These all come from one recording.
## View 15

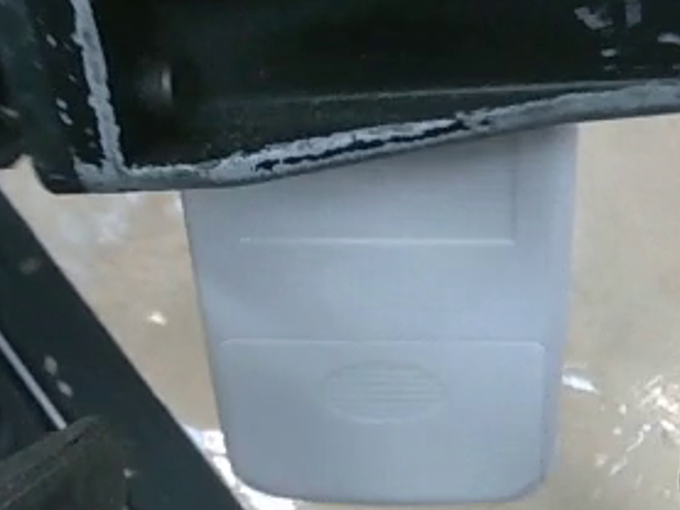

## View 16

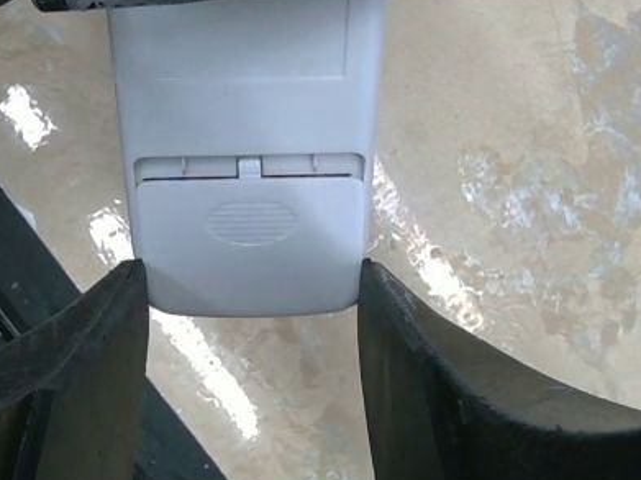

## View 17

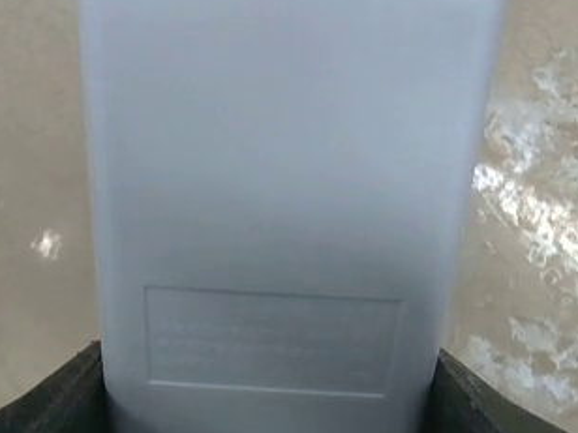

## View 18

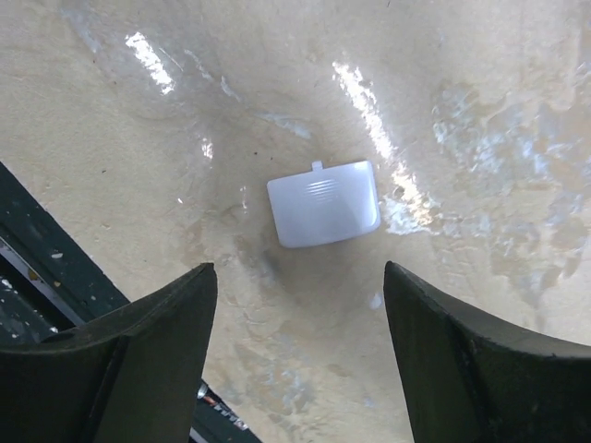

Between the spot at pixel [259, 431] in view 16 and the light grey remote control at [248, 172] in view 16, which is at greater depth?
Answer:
The spot at pixel [259, 431] in view 16.
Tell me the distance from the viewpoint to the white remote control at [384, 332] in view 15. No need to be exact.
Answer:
14 cm.
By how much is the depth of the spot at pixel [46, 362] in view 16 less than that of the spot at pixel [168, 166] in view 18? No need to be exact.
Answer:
8 cm.
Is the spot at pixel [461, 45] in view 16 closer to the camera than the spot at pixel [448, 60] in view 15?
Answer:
No.
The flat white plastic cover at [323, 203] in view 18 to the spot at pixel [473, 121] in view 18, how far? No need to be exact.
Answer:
8 cm.
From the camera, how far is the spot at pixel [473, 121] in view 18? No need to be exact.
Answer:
16 cm.
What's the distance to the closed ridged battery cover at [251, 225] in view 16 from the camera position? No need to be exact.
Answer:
14 cm.
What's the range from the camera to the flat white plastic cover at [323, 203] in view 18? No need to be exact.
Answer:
17 cm.
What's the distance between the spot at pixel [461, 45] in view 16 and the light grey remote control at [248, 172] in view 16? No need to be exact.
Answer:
20 cm.
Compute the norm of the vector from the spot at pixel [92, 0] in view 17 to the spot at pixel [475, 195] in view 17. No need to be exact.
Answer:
16 cm.
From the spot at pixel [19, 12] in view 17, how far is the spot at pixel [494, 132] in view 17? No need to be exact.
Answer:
14 cm.
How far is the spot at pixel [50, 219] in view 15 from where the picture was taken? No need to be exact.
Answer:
39 cm.
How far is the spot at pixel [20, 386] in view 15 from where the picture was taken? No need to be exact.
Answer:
38 cm.
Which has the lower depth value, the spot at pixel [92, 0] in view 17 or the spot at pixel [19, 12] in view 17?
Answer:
The spot at pixel [92, 0] in view 17.
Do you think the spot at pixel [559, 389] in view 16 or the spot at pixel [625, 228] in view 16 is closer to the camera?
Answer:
The spot at pixel [559, 389] in view 16.
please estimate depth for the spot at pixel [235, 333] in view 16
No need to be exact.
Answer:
31 cm.
